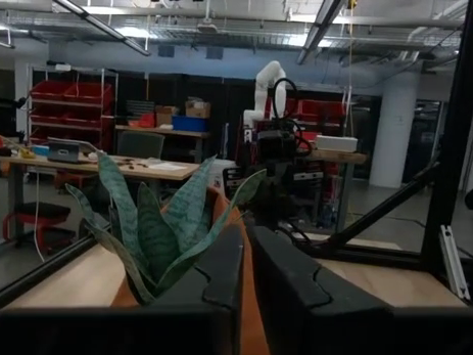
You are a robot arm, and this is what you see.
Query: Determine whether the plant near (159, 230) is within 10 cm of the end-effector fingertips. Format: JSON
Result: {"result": false}
